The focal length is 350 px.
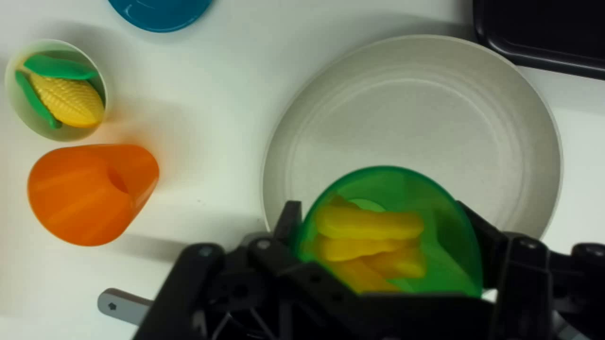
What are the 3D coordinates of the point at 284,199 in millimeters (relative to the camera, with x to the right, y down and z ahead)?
(-18, 25, 314)

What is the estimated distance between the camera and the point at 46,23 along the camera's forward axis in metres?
0.297

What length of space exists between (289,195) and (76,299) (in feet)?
0.842

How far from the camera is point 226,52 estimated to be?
0.974ft

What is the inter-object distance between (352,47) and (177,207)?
0.715 feet

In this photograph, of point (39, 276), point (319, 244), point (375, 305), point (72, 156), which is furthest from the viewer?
point (39, 276)

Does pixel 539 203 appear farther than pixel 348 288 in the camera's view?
Yes

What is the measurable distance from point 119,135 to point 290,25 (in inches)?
7.14

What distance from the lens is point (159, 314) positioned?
0.284ft

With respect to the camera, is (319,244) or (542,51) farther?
(542,51)

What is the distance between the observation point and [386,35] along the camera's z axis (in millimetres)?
291

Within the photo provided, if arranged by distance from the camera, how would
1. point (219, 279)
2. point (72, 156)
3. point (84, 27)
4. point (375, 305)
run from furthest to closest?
1. point (84, 27)
2. point (72, 156)
3. point (219, 279)
4. point (375, 305)

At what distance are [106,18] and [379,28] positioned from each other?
0.231 m

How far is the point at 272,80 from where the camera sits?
0.302m

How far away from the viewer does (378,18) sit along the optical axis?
0.288 metres

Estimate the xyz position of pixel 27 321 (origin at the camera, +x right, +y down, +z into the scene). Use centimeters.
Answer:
(-29.9, 16.3, 37.5)

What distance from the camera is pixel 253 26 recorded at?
29.1cm

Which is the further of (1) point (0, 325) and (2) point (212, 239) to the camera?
(1) point (0, 325)

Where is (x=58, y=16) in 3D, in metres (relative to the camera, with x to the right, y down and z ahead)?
(-0.209, -0.132, 0.295)

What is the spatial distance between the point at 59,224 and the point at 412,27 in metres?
0.318

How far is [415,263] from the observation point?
0.506 ft

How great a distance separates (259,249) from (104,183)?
0.188m

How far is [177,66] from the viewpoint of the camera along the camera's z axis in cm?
30.1
